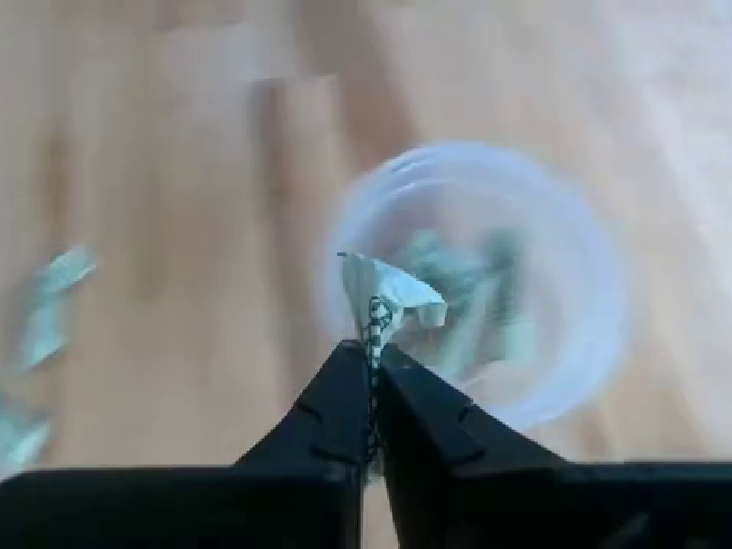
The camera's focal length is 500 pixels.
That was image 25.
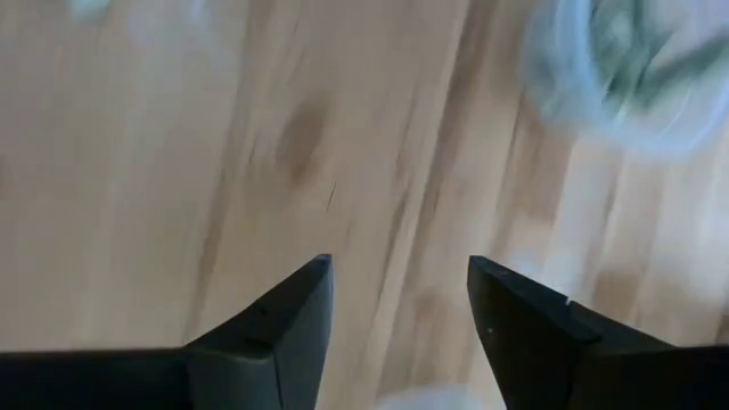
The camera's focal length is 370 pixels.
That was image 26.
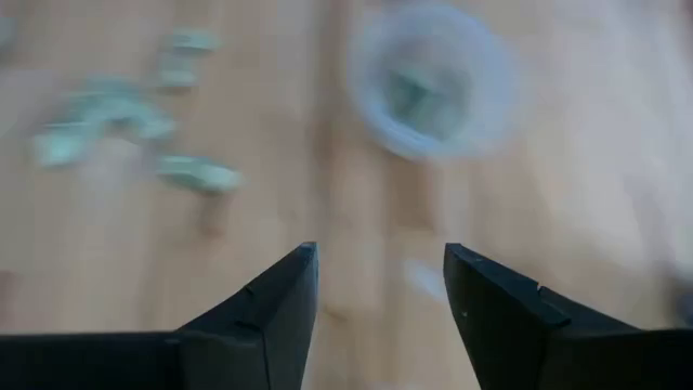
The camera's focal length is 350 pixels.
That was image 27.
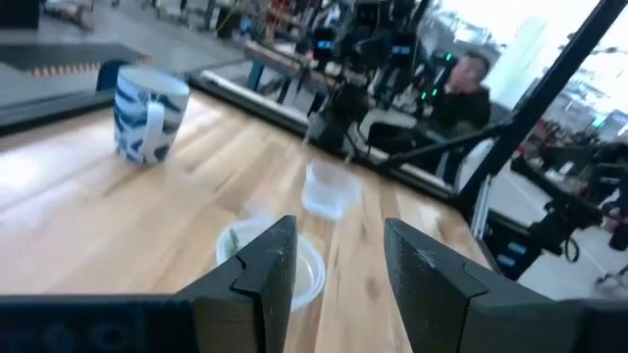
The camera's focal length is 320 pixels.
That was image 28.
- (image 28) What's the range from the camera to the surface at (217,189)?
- Approximately 449 mm.
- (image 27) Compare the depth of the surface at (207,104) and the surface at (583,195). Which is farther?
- Probably the surface at (583,195).
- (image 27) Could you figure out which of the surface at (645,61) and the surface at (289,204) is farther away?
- The surface at (645,61) is the more distant one.
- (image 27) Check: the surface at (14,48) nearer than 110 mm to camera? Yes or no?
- No.
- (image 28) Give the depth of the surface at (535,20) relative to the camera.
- Around 3396 mm.
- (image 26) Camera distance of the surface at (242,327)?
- About 66 mm.
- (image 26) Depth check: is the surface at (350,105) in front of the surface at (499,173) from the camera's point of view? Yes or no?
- Yes.
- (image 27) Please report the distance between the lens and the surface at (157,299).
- Close to 199 mm.
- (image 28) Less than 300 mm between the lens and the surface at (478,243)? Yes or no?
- No.
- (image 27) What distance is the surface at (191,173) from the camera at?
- 223 mm, roughly.
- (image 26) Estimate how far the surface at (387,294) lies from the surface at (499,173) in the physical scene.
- Estimated: 90 mm.
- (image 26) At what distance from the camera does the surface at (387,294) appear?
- Roughly 185 mm.
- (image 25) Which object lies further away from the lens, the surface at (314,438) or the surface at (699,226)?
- The surface at (699,226), I'd say.
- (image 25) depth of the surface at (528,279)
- The depth is 241 mm.
